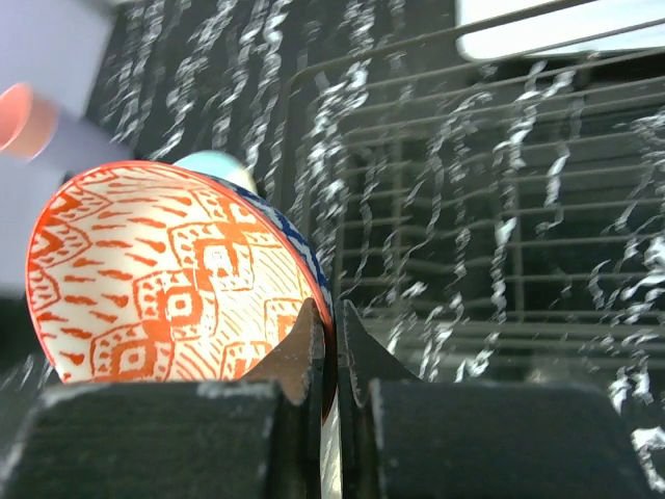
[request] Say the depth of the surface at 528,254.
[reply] 37.2 centimetres
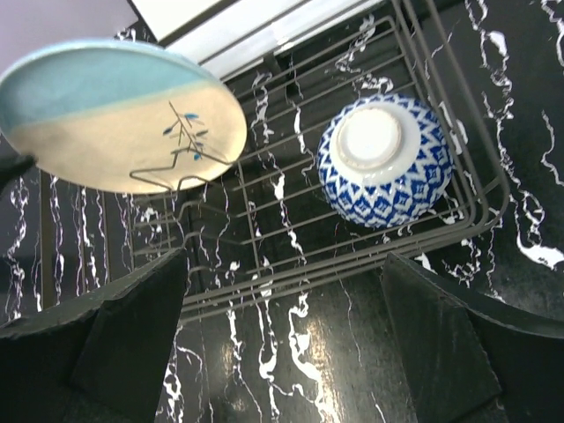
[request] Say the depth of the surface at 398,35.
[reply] 34.2 centimetres
